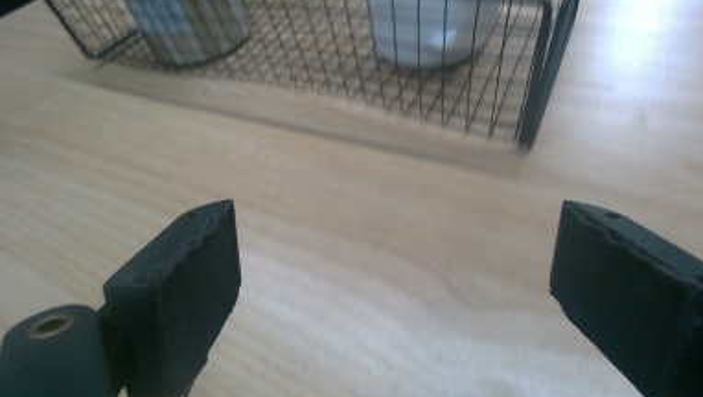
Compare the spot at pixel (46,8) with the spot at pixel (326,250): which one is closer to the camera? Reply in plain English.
For the spot at pixel (46,8) versus the spot at pixel (326,250), closer to the camera is the spot at pixel (326,250).

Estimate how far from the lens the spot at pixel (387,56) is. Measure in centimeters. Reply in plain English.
The estimated depth of the spot at pixel (387,56) from the camera is 26.5 cm.

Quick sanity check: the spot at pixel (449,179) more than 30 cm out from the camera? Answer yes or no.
No.

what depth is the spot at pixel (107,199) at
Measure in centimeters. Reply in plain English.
The depth of the spot at pixel (107,199) is 23.8 cm.

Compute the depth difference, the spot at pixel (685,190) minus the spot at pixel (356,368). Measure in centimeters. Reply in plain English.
With the spot at pixel (356,368) set to zero depth, the spot at pixel (685,190) sits at 2.4 cm.

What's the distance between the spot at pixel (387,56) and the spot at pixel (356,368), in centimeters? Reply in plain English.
From the spot at pixel (387,56) to the spot at pixel (356,368) it is 19.7 cm.

